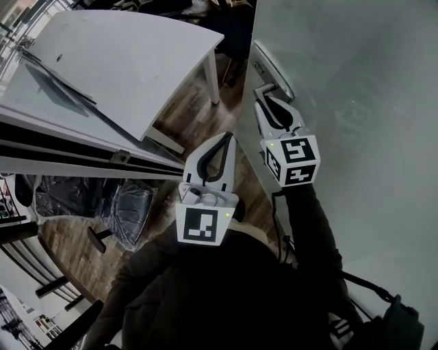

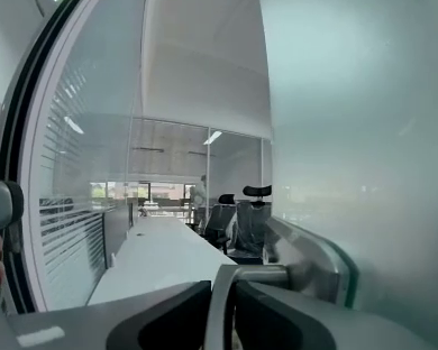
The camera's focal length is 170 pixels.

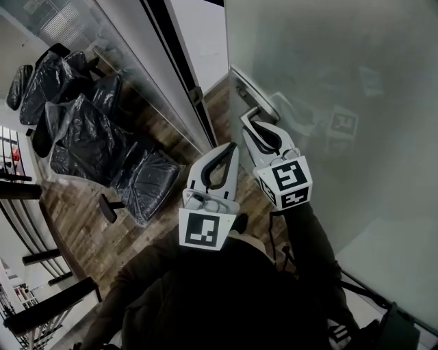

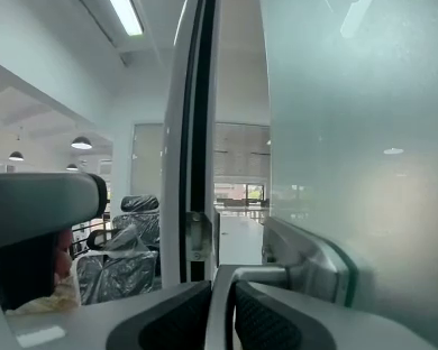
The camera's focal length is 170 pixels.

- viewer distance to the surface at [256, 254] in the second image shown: 1.76 meters
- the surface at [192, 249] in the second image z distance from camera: 1.06 meters
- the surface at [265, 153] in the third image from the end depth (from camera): 3.91 meters
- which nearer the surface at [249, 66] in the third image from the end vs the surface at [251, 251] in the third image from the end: the surface at [251, 251] in the third image from the end
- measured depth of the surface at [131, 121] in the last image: 3.22 meters
